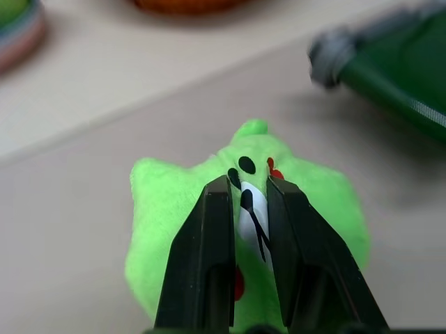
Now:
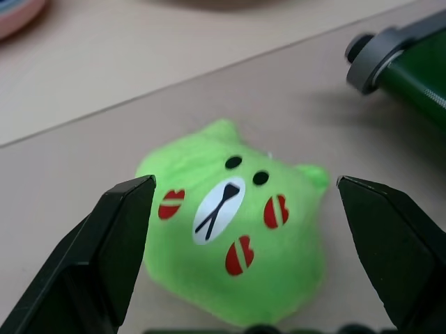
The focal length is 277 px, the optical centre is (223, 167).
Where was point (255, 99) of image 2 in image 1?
[235, 104]
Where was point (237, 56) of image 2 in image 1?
[218, 67]
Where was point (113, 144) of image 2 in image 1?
[105, 151]
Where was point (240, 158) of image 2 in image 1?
moved
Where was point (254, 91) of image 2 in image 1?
[235, 97]
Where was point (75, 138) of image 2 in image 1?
[71, 148]
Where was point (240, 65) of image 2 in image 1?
[222, 76]
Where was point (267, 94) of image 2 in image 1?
[247, 100]
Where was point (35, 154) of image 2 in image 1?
[35, 164]
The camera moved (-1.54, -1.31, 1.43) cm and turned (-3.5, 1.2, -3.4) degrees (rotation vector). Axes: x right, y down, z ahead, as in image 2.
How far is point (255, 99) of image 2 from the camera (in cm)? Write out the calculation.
Same point in image 1: (235, 104)
Lens distortion: small
Without the rotation = (235, 104) rotated by (3.5, -1.2, 3.4) degrees = (234, 87)
Parallax in x = 234 - 255 = -21 px
Pixels from centre = 234 - 223 = 11 px
Depth = (focal length * move right - pixels from centre * move ahead) / parallax = (277 * (-1.54) - 11 * 1.43) / (-21) = (-426.58 - 15.73) / (-21) = -442.31 / (-21) = 21.1 cm
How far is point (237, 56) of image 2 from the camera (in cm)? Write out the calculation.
Same point in image 1: (218, 67)
Lens distortion: small
Without the rotation = (218, 67) rotated by (3.5, -1.2, 3.4) degrees = (219, 47)
Parallax in x = 219 - 237 = -18 px
Pixels from centre = 219 - 223 = -4 px
Depth = (focal length * move right - pixels from centre * move ahead) / parallax = (277 * (-1.54) - (-4) * 1.43) / (-18) = (-426.58 - (-5.72)) / (-18) = -420.86 / (-18) = 23.4 cm
